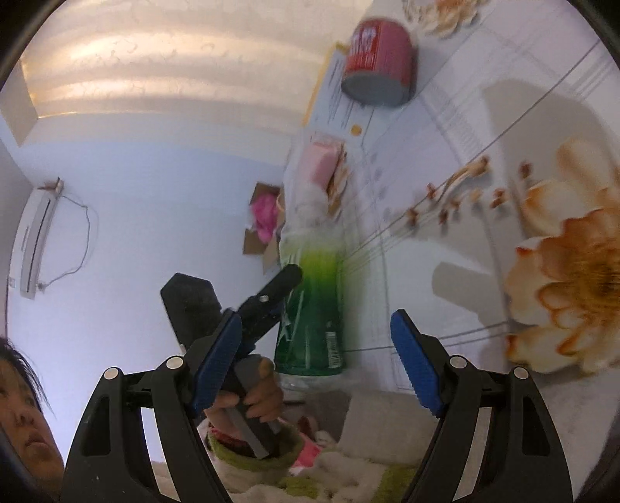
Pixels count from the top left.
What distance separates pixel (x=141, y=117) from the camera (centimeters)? I'd say 88.1 cm.
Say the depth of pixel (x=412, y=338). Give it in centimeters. Roughly 8.7 cm.
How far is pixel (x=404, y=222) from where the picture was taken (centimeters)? Its depth is about 17.8 cm.
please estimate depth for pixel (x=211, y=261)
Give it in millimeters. Estimated at 1446 mm.
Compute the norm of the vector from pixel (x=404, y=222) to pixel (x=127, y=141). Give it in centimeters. Close to 142.4 cm.
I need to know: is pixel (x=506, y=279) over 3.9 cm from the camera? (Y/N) Y
